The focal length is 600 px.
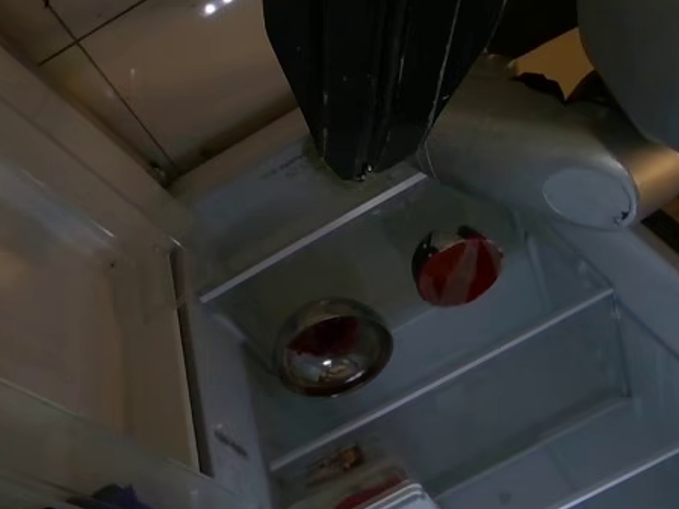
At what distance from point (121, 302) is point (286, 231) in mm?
247

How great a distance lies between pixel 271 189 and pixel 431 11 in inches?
32.05

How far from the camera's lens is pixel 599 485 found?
57.1 cm

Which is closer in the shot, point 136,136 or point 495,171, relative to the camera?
point 495,171

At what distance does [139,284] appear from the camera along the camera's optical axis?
2.101 feet

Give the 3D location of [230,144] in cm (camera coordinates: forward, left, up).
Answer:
(97.6, 18.0, 18.2)

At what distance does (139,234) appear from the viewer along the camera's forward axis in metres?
0.663

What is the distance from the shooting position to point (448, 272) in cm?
79.3

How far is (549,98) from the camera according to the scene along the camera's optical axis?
0.412m

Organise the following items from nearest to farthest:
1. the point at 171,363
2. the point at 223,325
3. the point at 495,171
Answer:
the point at 495,171
the point at 171,363
the point at 223,325

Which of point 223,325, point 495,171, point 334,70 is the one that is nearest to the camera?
point 334,70

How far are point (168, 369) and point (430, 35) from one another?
0.536 metres

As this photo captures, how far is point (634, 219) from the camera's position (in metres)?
0.395

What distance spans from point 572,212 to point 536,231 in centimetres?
46.1

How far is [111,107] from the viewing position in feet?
2.905

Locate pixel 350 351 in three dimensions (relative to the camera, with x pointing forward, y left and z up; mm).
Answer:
(830, -14, -132)

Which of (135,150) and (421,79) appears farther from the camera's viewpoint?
(135,150)

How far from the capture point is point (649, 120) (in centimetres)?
31.3

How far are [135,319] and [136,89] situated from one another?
1.394 ft

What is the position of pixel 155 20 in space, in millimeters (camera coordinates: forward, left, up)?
(825, 262, 333)

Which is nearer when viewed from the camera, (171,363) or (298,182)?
(171,363)

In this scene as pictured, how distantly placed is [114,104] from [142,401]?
52.3 cm

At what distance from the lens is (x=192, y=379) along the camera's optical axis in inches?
26.05
